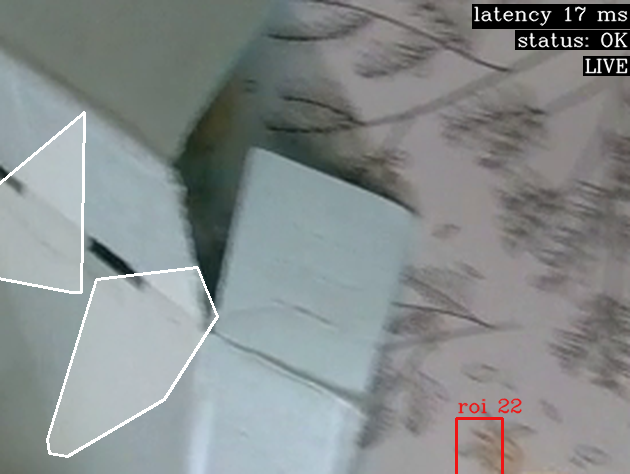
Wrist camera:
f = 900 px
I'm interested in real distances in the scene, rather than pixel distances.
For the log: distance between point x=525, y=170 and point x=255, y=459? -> The distance is about 10.6 cm.
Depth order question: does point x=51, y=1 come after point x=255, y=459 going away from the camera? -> no
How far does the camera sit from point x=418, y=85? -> I'd estimate 14.8 cm.
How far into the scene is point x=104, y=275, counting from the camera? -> Maybe 22.5 cm.
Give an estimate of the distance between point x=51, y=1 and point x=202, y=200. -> I get 5.3 cm.
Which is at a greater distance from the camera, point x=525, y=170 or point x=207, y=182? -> The farther one is point x=207, y=182.
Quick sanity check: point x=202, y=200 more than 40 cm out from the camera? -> no
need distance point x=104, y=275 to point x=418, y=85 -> About 10.9 cm.
